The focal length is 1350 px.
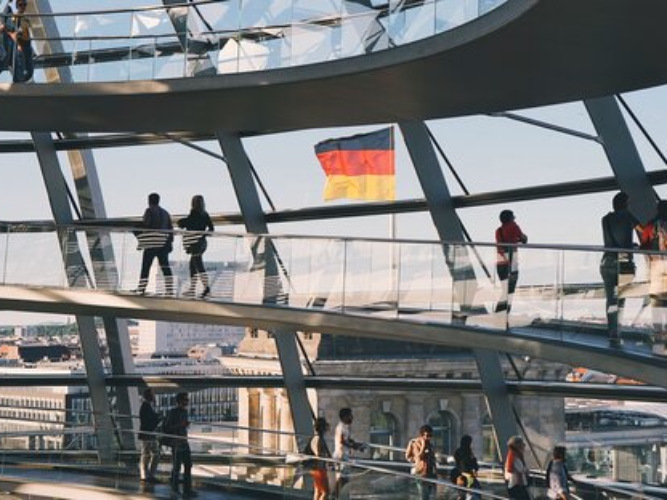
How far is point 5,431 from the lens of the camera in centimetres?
2624

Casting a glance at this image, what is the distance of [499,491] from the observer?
2143cm

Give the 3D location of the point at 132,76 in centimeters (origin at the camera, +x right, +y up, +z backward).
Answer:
(-326, 282, -2209)

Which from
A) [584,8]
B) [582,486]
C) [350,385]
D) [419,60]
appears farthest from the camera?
[350,385]

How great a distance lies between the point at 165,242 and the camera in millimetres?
22222

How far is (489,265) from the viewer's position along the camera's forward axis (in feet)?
57.8

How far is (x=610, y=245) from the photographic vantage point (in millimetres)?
16525

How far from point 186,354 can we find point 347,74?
10.3m

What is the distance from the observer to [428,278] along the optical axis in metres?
18.8

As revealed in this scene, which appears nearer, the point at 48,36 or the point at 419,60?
the point at 419,60

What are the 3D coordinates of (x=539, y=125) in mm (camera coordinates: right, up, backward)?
(3323, 2006, -21661)

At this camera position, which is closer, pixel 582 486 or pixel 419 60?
pixel 419 60

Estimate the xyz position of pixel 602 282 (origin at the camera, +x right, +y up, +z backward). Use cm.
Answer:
(313, -38, -1559)

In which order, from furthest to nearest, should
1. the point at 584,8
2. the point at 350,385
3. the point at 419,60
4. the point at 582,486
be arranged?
the point at 350,385, the point at 582,486, the point at 419,60, the point at 584,8

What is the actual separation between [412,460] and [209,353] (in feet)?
29.4

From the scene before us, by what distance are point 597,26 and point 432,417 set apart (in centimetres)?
1155

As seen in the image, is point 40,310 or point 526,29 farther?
point 40,310

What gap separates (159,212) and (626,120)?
8051mm

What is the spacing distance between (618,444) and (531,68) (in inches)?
287

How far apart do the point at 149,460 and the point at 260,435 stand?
4019 mm

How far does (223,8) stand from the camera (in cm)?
2401

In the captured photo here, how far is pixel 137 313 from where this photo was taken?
2303 cm

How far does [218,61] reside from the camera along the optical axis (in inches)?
860
